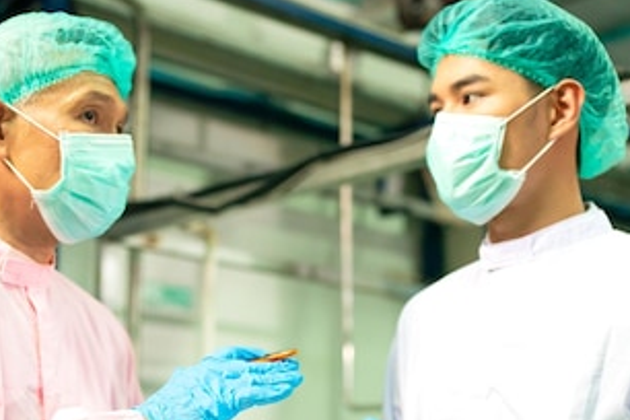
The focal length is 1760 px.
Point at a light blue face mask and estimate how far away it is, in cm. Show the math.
Position in the image: (476, 161)
Endpoints: (464, 219), (486, 116)
Apparent size = sqrt((486 - 464)^2 + (219 - 116)^2) = 105 px
Physical size: about 11.4 cm
Depth = focal length * physical size / apparent size = 1760 * 11.4 / 105 = 191.1 cm
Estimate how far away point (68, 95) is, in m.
1.866
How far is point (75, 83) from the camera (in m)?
1.872
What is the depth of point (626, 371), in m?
1.756
